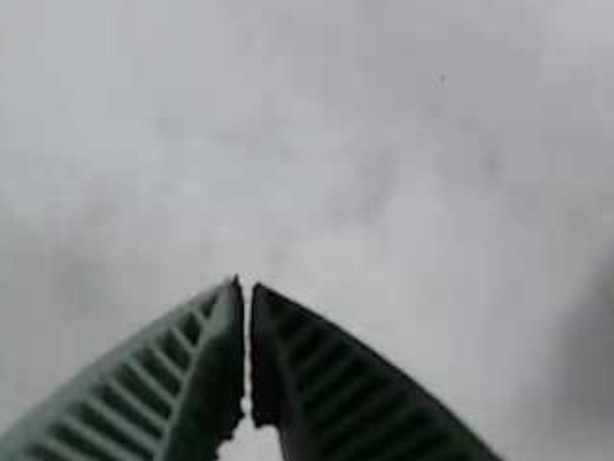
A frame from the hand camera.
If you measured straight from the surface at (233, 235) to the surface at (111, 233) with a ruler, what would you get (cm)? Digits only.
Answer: 2.4
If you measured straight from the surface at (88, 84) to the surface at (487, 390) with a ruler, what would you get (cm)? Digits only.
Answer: 9.7
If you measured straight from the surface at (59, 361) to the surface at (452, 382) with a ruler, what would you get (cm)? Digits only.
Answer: 7.4
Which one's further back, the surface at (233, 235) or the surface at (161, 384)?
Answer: surface at (233, 235)
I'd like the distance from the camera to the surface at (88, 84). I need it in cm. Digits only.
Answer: 17.7
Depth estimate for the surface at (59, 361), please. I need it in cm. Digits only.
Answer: 17.0
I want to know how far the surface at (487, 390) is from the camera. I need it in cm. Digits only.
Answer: 16.4
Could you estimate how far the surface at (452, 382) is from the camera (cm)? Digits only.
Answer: 16.5
